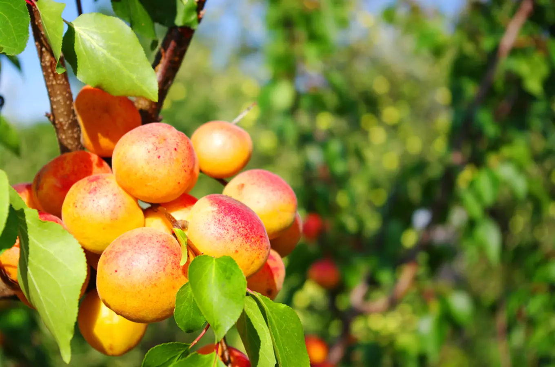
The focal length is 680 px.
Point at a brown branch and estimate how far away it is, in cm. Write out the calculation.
Position in the image: (56, 89)
Edges: (32, 6), (74, 150)
Apparent span = sqrt((74 - 32)^2 + (150 - 6)^2) = 150 px
True span ≈ 8.3 cm
Depth = focal length * true span / apparent span = 680 * 8.3 / 150 = 37.6 cm
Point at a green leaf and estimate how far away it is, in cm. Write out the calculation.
Position in the image: (52, 274)
Edges: (35, 210), (70, 359)
Apparent span = sqrt((70 - 35)^2 + (359 - 210)^2) = 153 px
True span ≈ 6.9 cm
Depth = focal length * true span / apparent span = 680 * 6.9 / 153 = 30.7 cm
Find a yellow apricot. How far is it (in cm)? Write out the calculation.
Position in the image: (100, 212)
Edges: (61, 211), (142, 212)
Apparent span = sqrt((142 - 61)^2 + (212 - 211)^2) = 81 px
True span ≈ 4.2 cm
Depth = focal length * true span / apparent span = 680 * 4.2 / 81 = 35.3 cm
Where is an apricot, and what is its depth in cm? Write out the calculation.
Position in the image: (141, 275)
Edges: (131, 320), (152, 228)
Apparent span = sqrt((152 - 131)^2 + (320 - 228)^2) = 94 px
True span ≈ 4.6 cm
Depth = focal length * true span / apparent span = 680 * 4.6 / 94 = 33.3 cm
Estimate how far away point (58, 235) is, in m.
0.314
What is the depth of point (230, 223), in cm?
33.9
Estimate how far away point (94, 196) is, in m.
0.351
